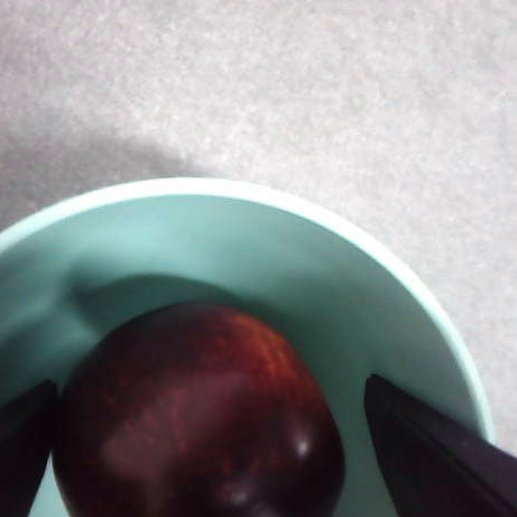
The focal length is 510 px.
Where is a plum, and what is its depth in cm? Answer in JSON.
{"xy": [200, 419], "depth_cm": 9.5}
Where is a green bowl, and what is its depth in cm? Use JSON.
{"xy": [184, 241], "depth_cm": 12.4}
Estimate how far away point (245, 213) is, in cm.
10.5
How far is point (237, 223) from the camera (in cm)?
11.1
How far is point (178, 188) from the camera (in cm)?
9.6
